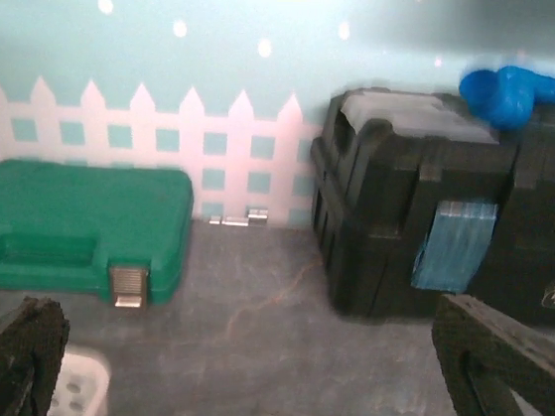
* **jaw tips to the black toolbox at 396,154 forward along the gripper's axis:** 21 cm
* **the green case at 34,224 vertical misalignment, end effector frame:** 11 cm down
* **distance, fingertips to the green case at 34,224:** 35 cm
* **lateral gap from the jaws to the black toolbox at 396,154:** 11 cm right
